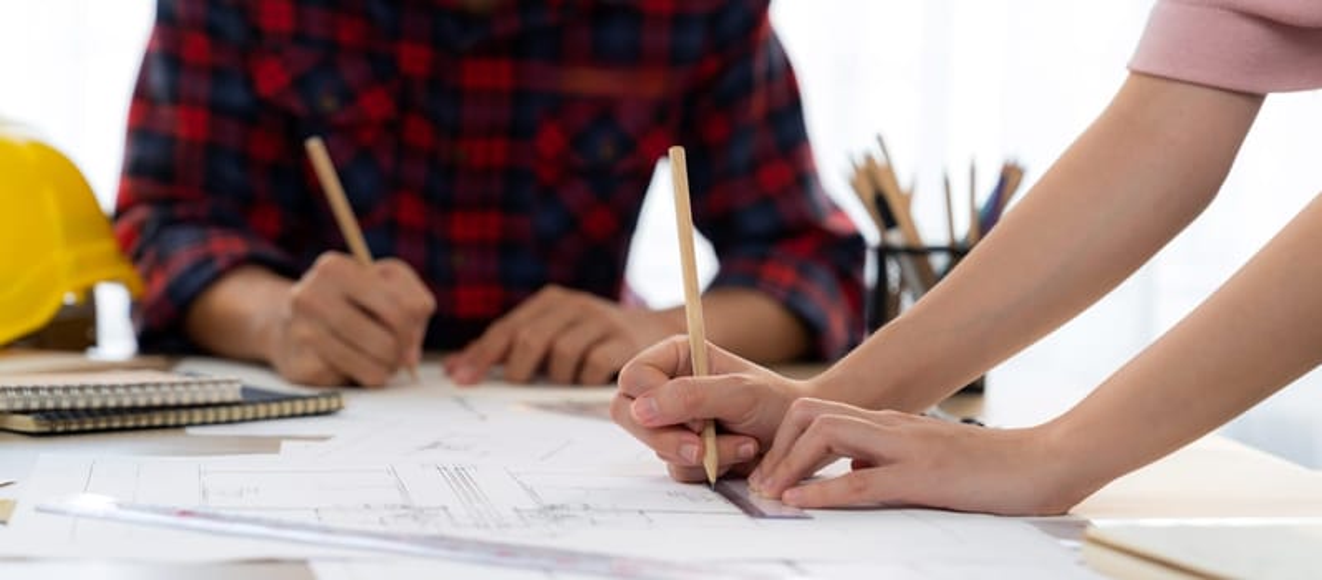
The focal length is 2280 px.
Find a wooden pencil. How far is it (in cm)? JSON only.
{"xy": [693, 299], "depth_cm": 117.0}
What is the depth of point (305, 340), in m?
1.604
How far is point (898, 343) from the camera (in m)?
1.241
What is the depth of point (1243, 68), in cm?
120.5
